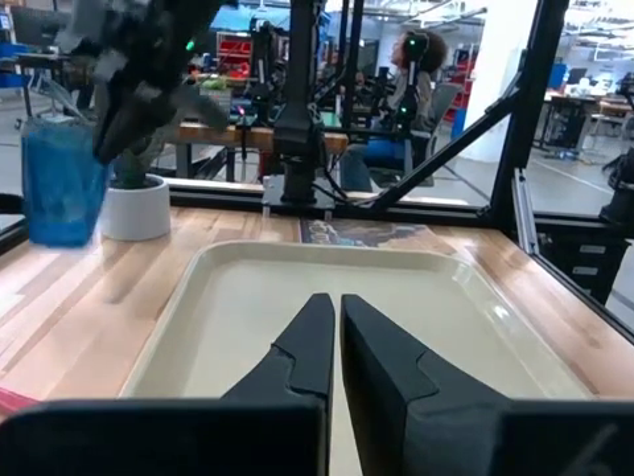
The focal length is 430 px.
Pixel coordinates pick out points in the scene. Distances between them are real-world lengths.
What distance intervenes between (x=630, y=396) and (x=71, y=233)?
56.8cm

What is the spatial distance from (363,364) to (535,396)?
0.358 meters

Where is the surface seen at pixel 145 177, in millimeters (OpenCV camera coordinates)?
(-253, -88, 624)

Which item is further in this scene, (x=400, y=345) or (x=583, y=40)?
(x=583, y=40)

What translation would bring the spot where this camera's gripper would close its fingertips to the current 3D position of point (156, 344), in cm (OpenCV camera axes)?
(-14.5, 7.1, 25.3)

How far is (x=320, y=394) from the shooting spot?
0.198 feet

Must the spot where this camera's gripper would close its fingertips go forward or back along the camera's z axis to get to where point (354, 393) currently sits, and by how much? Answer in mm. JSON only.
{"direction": "back", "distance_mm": 23}

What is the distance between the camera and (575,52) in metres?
4.858

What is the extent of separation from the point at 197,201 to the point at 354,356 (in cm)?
71.7

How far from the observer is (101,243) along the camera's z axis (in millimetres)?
580

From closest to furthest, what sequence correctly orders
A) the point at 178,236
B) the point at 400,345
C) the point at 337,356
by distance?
the point at 400,345 < the point at 337,356 < the point at 178,236

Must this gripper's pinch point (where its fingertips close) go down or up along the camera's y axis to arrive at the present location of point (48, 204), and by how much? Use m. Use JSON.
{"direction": "up", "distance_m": 0.055}

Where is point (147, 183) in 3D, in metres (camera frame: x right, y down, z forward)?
(-0.251, -0.081, 0.625)

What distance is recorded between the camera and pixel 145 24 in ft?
1.242

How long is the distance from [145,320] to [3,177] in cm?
408.2

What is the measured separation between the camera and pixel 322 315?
9.1 cm

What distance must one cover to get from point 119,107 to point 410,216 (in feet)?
1.695

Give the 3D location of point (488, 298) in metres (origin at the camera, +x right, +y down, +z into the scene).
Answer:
(0.197, 0.070, 0.497)

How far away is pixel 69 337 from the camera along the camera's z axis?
389 millimetres

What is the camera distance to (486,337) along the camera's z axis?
44.4 cm

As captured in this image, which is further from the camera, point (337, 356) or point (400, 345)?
point (337, 356)

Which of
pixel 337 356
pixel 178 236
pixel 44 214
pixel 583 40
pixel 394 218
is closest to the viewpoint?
pixel 337 356

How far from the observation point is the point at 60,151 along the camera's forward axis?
423 millimetres

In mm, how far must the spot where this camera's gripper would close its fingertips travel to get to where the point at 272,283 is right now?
410

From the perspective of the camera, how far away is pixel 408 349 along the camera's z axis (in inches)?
2.96

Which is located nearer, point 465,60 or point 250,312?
point 250,312

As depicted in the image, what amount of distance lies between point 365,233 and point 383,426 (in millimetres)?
630
